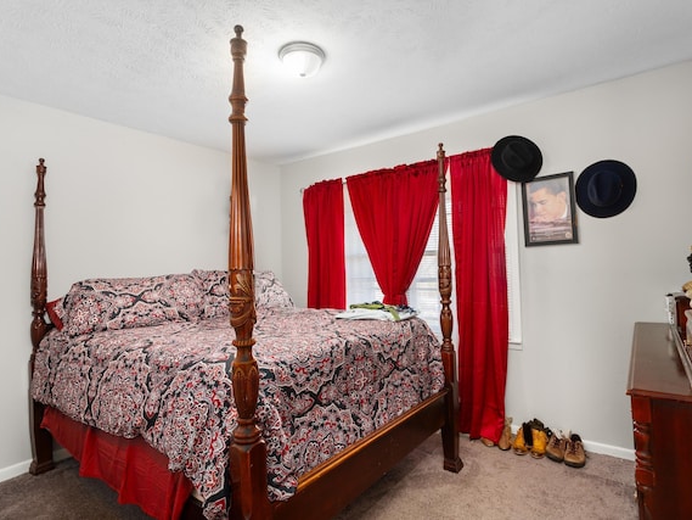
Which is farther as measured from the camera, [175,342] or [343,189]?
[343,189]

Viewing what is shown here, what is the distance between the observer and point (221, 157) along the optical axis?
12.6 feet

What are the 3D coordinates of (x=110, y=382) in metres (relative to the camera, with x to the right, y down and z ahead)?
(-1.13, 0.59, 1.90)

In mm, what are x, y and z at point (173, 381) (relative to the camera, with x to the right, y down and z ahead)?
(-688, 485, 1571)

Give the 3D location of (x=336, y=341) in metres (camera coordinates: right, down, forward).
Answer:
(-0.05, 0.40, 1.90)

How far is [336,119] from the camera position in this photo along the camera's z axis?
314 centimetres

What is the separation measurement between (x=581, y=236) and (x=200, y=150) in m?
3.27

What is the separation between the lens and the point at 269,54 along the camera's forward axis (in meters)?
2.13

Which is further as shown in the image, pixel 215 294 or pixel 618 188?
pixel 215 294

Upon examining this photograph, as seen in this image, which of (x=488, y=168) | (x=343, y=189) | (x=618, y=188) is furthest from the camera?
(x=343, y=189)

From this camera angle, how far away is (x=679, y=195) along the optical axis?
2333 millimetres

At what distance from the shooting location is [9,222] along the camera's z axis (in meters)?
2.58

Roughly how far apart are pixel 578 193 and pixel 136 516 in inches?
128

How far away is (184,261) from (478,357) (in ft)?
8.59

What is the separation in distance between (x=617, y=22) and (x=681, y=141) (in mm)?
913

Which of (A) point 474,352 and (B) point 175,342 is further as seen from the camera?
(A) point 474,352

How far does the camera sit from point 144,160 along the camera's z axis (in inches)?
129

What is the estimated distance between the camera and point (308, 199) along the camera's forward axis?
13.4ft

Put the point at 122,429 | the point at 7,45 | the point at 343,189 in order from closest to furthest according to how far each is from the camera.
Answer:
1. the point at 122,429
2. the point at 7,45
3. the point at 343,189

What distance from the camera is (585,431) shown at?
8.65 feet

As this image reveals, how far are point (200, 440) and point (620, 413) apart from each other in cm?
258

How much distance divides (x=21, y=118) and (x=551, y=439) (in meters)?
4.17

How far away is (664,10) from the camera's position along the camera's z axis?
1829mm
